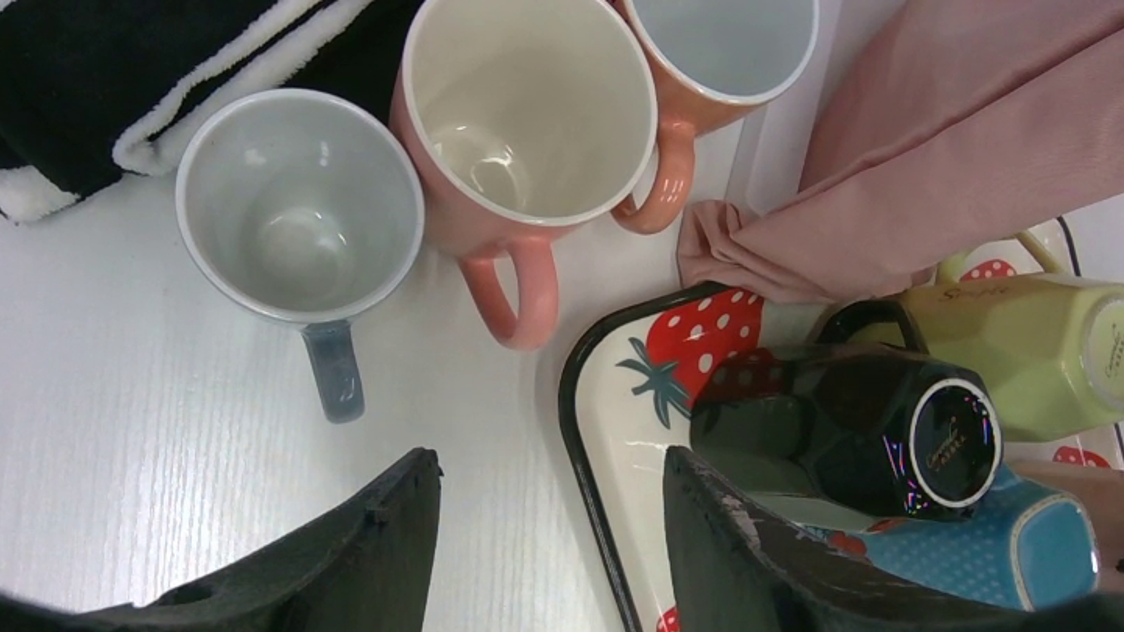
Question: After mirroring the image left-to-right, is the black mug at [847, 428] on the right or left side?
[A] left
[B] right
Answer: [A] left

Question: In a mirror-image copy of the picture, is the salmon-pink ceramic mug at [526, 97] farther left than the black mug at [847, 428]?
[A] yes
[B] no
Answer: [B] no

